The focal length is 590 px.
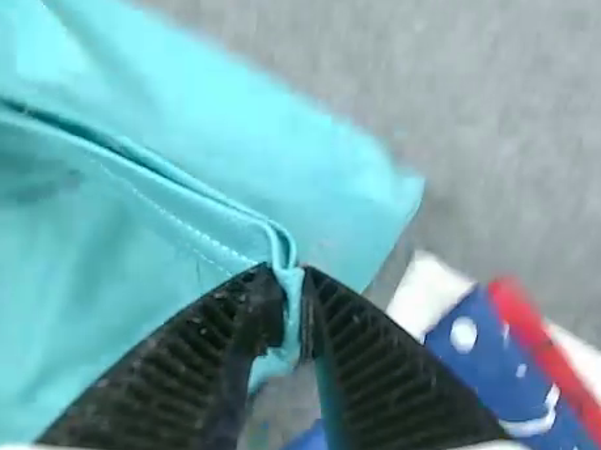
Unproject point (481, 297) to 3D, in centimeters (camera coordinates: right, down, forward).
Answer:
(7.7, 3.1, 25.2)

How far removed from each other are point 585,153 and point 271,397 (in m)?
0.202

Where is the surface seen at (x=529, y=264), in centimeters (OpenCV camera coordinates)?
(11.8, 2.0, 30.3)

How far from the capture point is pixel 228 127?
0.786 feet

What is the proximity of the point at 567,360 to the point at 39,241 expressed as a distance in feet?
0.740

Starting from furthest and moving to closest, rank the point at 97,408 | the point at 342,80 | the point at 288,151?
the point at 342,80
the point at 288,151
the point at 97,408

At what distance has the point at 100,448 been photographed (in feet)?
0.273

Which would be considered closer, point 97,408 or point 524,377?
point 97,408

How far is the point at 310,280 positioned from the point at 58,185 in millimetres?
136

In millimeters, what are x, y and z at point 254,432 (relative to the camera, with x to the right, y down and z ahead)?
(-21, 94, 277)

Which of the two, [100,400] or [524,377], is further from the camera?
[524,377]

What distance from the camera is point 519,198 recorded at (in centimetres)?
30.1

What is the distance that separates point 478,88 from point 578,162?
6.7 cm

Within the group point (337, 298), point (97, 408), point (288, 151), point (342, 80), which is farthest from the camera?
point (342, 80)

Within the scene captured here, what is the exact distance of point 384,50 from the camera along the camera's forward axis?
0.284 m

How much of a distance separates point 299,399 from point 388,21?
0.608 feet

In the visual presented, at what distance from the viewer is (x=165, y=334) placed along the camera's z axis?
0.349ft

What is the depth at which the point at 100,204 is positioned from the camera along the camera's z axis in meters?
0.226

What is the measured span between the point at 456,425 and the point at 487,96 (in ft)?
0.784

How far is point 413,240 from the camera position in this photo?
0.291 m

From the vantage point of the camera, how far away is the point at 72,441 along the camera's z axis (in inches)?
3.31

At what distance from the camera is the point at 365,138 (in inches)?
9.95

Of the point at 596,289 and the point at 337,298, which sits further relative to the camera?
the point at 596,289
